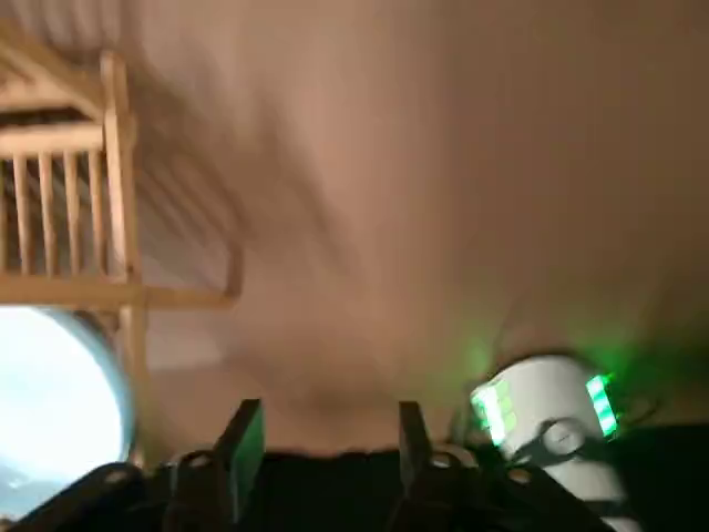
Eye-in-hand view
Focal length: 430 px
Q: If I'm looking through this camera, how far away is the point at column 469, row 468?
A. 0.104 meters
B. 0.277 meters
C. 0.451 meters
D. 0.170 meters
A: A. 0.104 meters
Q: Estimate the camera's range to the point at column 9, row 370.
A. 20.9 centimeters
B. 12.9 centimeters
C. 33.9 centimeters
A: C. 33.9 centimeters
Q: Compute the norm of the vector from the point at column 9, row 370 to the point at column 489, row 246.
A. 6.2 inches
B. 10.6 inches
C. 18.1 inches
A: C. 18.1 inches
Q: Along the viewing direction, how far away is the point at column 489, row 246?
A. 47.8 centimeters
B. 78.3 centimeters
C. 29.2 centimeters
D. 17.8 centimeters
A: A. 47.8 centimeters
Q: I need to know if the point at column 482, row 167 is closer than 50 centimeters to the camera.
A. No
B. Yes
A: B. Yes
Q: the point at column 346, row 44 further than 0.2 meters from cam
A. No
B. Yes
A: B. Yes
